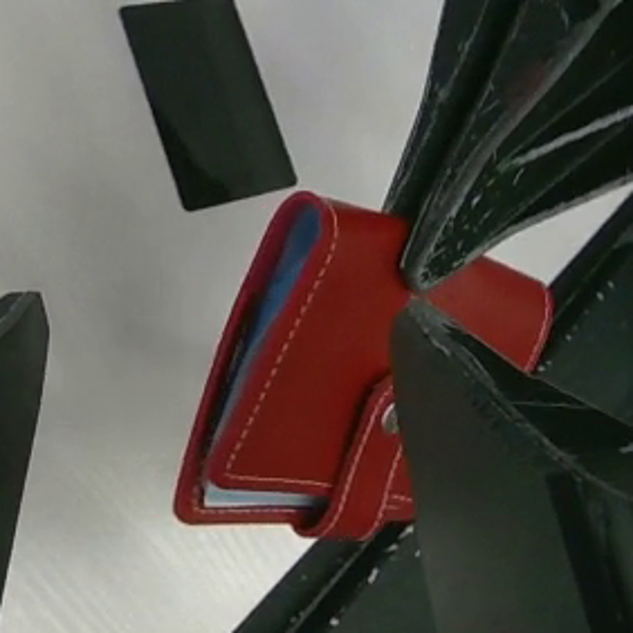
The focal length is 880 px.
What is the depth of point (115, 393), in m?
0.298
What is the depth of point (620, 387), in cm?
39.5
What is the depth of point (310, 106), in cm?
36.8
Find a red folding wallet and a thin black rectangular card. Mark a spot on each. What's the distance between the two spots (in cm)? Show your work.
Red folding wallet: pixel (292, 445), depth ≈ 20.4 cm
Thin black rectangular card: pixel (223, 142), depth ≈ 34.4 cm
Difference in the image plane ≈ 8.2 cm
Depth difference = 34.4 − 20.4 = 14.0 cm
Distance = √(difference in the image plane² + depth difference²) = √(8.2² + 14.0²) = 16.2 cm
